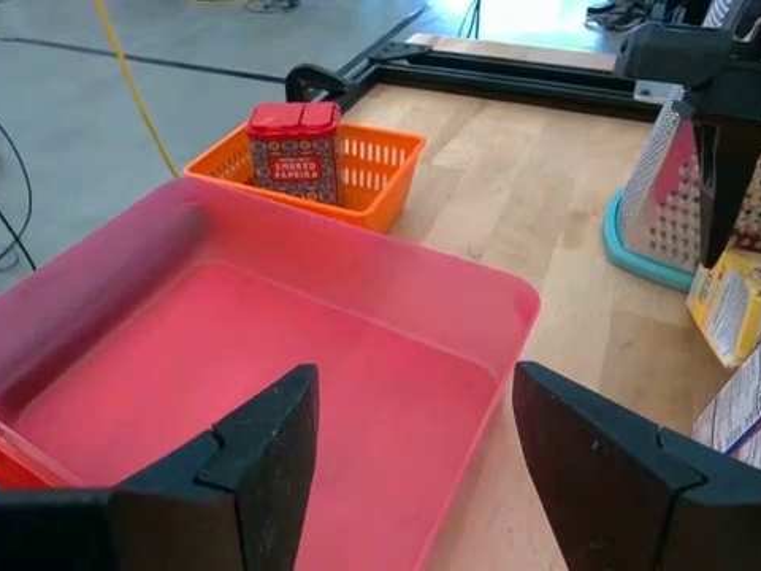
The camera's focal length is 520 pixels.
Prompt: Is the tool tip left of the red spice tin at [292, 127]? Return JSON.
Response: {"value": false}

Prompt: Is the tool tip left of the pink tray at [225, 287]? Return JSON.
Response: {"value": false}

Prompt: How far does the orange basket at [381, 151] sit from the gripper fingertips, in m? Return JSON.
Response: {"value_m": 0.325}

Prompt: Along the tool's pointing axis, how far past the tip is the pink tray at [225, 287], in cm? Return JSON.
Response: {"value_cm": 24.4}

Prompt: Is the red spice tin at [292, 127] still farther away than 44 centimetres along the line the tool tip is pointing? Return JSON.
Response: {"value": false}

